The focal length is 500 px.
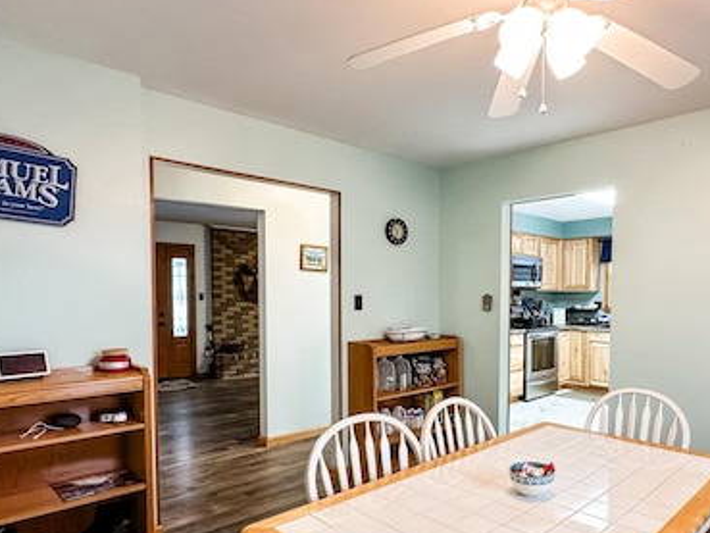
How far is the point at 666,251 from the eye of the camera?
8.77 feet

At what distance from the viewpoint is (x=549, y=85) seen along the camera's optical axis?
2.41 meters

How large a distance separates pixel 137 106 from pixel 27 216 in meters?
0.72

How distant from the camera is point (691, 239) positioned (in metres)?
2.56

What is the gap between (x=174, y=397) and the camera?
644 centimetres

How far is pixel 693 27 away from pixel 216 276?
698cm

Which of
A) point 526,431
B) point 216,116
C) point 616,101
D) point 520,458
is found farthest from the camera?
point 216,116

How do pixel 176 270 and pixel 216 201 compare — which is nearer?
pixel 216 201

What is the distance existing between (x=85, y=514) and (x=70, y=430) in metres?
0.49

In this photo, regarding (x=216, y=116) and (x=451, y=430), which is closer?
(x=451, y=430)

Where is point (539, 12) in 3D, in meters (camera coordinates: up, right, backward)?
(0.66, 0.50, -1.32)

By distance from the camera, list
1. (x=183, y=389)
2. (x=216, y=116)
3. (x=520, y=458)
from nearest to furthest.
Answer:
(x=520, y=458)
(x=216, y=116)
(x=183, y=389)

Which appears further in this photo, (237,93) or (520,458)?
(237,93)

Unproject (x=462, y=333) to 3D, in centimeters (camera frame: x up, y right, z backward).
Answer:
(-56, 91, -399)

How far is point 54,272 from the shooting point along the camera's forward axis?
8.30 feet

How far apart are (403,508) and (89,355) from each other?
1850mm

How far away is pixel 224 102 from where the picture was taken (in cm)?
307

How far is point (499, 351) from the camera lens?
12.1 feet

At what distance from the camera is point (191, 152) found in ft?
10.1

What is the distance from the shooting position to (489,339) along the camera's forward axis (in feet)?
12.3

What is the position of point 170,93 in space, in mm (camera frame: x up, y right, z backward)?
(880, -911, -2980)

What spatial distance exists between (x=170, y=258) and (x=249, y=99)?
511cm

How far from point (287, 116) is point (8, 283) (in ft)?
5.35
